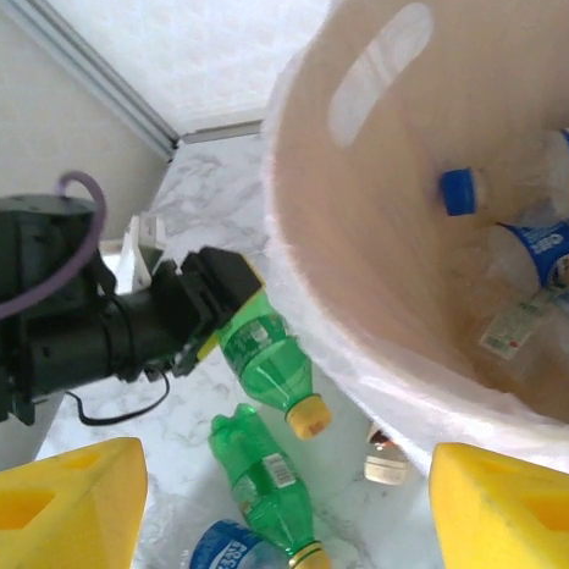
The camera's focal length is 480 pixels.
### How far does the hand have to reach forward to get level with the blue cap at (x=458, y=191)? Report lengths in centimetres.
23.9 cm

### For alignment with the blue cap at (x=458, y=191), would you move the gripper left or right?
right

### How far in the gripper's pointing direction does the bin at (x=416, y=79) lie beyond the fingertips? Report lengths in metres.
0.225 m

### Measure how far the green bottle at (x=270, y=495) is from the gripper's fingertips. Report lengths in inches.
13.2 in

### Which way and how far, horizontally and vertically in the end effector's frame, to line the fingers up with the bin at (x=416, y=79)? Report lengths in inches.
right 2.8 in, then up 2.4 in

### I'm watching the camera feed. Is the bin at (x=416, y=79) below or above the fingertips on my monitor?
above

